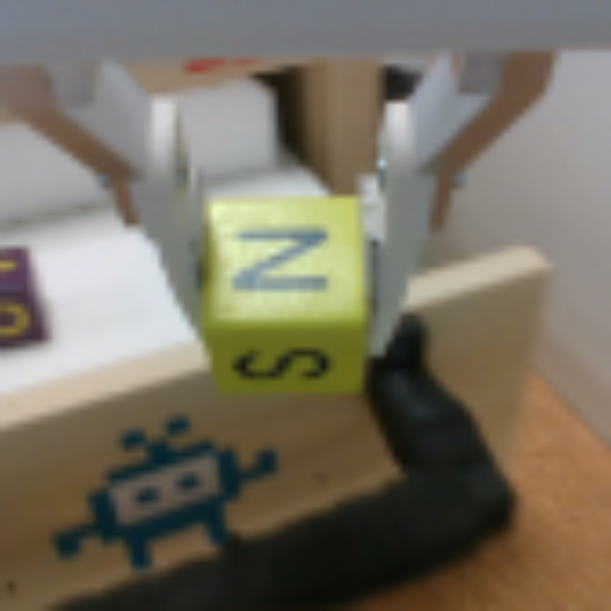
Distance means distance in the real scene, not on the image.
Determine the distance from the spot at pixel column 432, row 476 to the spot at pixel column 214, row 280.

Roughly 11.9 cm.

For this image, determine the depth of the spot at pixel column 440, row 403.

About 28.5 cm from the camera.

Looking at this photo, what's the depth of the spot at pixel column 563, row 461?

Estimated at 47.9 cm.

